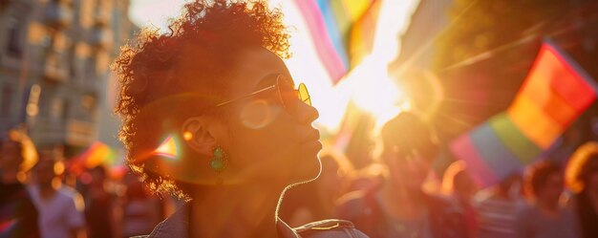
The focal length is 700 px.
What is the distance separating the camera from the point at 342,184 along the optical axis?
7.90 metres

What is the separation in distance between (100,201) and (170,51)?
6.77 meters

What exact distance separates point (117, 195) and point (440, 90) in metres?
29.3

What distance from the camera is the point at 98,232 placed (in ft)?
26.6

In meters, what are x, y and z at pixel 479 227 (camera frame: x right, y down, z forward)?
(1.50, 0.90, 5.82)

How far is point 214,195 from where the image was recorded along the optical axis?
2064 millimetres

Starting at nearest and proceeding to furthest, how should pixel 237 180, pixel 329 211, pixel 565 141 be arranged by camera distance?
1. pixel 237 180
2. pixel 329 211
3. pixel 565 141

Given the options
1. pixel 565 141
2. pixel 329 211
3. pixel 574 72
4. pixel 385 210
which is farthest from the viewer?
pixel 565 141

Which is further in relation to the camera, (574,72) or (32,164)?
(574,72)

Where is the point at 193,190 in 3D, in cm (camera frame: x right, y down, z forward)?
(-32, 22, 212)

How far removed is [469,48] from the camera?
2819 centimetres

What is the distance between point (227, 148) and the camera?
1.99m

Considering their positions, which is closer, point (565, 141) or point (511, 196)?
point (511, 196)

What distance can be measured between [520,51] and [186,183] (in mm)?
23138

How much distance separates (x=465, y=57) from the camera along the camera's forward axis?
2973 cm

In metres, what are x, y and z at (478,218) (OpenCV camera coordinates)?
(1.51, 0.84, 5.91)

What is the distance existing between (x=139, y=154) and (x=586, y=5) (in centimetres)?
1389

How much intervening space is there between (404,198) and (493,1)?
20.9 m

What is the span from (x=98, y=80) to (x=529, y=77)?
83.5ft

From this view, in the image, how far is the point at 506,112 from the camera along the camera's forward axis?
26.3m

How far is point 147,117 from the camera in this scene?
2.07 meters

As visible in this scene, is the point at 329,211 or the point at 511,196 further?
the point at 511,196

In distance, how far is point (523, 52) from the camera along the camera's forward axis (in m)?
23.3
